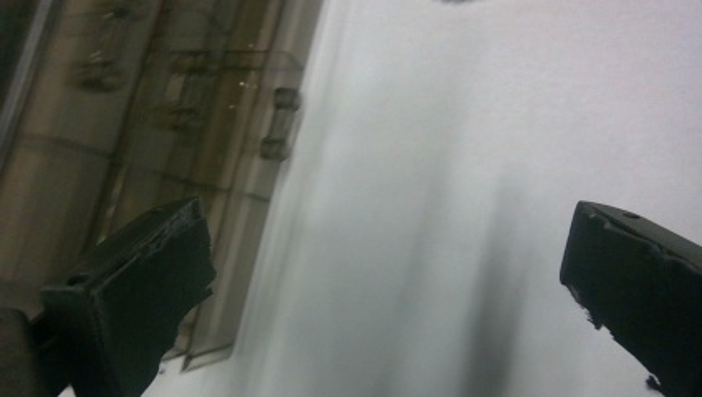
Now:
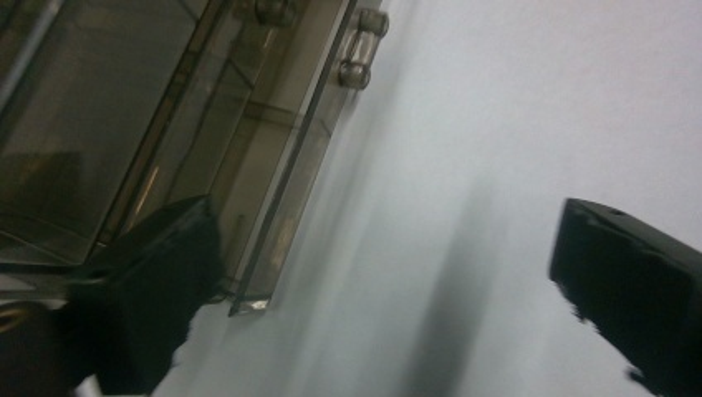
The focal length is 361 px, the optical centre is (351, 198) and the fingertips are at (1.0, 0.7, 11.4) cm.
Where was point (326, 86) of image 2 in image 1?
[255, 163]
